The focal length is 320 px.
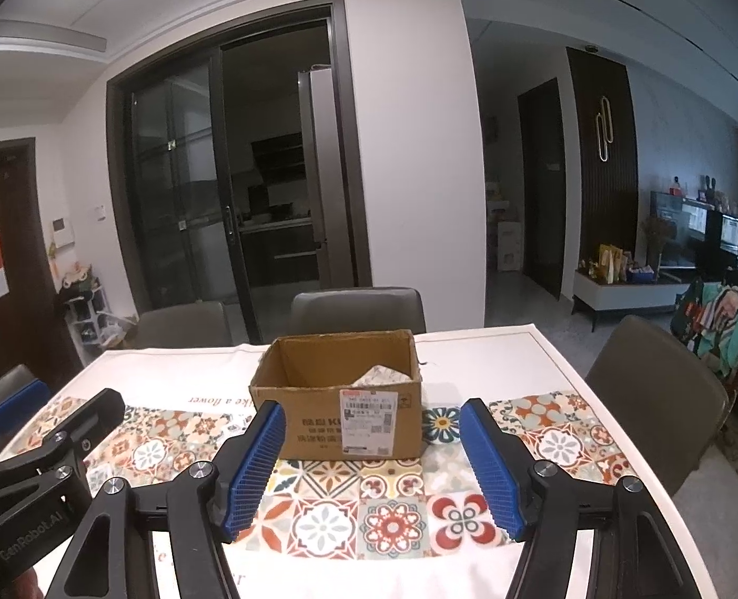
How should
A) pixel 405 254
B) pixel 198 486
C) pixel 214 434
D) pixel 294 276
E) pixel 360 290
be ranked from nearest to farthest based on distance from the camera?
pixel 198 486 < pixel 214 434 < pixel 360 290 < pixel 405 254 < pixel 294 276

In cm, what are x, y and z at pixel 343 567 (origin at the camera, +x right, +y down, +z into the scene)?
(-3.0, 31.0, 28.2)

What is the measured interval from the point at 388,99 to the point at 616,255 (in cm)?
193.7

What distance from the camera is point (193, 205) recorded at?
64.12 inches

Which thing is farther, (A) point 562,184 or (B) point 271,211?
(B) point 271,211

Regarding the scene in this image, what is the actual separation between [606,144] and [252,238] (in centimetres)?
363.3

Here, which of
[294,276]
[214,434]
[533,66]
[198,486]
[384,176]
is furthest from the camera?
[294,276]

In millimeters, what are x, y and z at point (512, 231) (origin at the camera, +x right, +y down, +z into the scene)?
(1617, -787, 3367)

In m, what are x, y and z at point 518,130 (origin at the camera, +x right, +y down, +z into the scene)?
(1.699, -1.976, 3.081)

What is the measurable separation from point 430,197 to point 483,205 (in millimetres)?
265

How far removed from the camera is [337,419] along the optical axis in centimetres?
41.3

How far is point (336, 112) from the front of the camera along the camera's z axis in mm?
1390

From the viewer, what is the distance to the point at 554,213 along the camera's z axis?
8.559 feet

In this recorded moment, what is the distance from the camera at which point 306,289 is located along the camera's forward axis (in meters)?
3.366

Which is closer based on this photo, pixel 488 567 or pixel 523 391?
pixel 488 567

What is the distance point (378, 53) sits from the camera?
1.212 metres

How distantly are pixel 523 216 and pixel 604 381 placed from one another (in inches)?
128.92

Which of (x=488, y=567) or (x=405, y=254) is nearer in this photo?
(x=488, y=567)

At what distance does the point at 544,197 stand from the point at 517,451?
335.9cm

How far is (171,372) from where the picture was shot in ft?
2.435

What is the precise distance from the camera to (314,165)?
1667 millimetres

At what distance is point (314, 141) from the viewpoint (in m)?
1.612

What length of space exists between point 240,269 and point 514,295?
242.6 centimetres
